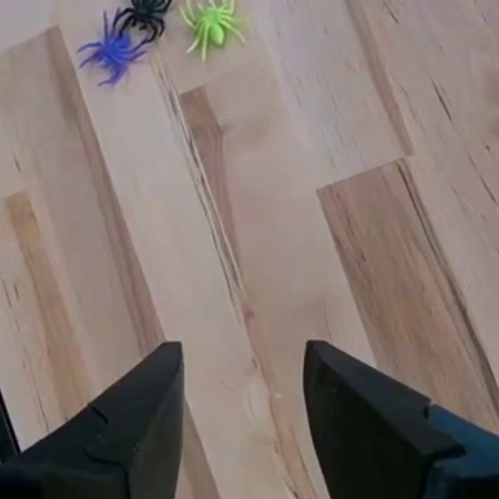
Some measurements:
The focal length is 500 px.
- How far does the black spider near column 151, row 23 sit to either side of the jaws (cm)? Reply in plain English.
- The sideways correction needed to align the end effector with the black spider near column 151, row 23 is 3.5 centimeters left.
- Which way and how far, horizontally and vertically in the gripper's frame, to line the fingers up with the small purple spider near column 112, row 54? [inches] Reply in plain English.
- In the end effector's frame, pointing the fingers straight at the small purple spider near column 112, row 54 calls for a shift of 2.1 inches left and 2.8 inches up.
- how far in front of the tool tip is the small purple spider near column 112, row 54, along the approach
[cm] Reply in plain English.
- The approach-axis offset between the TCP and the small purple spider near column 112, row 54 is 16.5 centimeters.
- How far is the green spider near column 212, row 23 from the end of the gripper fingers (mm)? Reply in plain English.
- The separation between the fingertips and the green spider near column 212, row 23 measures 178 millimeters.
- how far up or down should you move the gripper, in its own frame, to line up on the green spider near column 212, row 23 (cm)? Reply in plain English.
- The up/down offset of the green spider near column 212, row 23 from the tool axis, in the gripper frame, is 8.4 centimeters up.
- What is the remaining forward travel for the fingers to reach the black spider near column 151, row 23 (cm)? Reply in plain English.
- Depth-wise, along the approach, the black spider near column 151, row 23 lies in front of the fingers by 16.5 centimeters.
